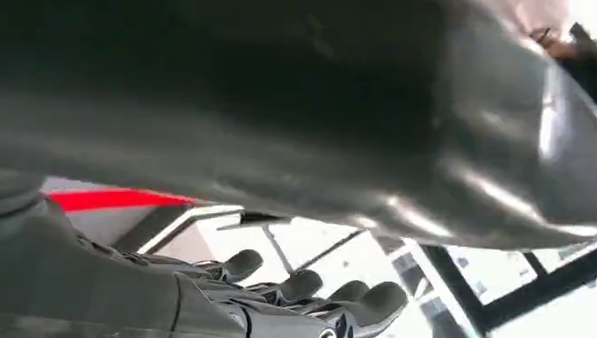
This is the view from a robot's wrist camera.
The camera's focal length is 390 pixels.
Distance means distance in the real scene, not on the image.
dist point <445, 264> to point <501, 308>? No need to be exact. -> 2 ft.
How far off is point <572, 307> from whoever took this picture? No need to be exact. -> 10 ft.
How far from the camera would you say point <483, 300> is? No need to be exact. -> 11 ft.
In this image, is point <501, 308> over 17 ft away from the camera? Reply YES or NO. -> NO.
